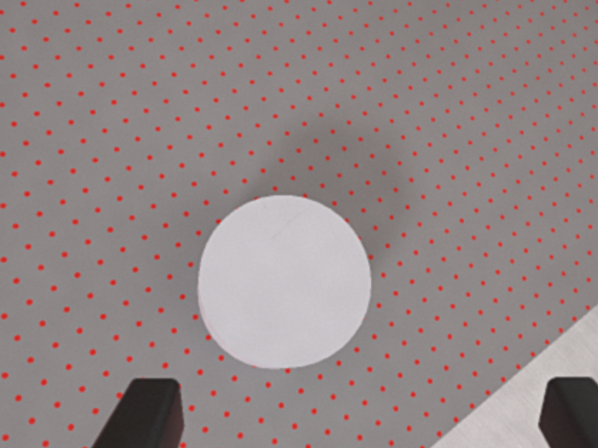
- depth of the cylinder at [283, 283]: 168mm.
- depth to the point at [22, 140]: 189mm.
- distance from camera to the point at [581, 72]: 244mm.
- depth to the point at [19, 114]: 192mm.
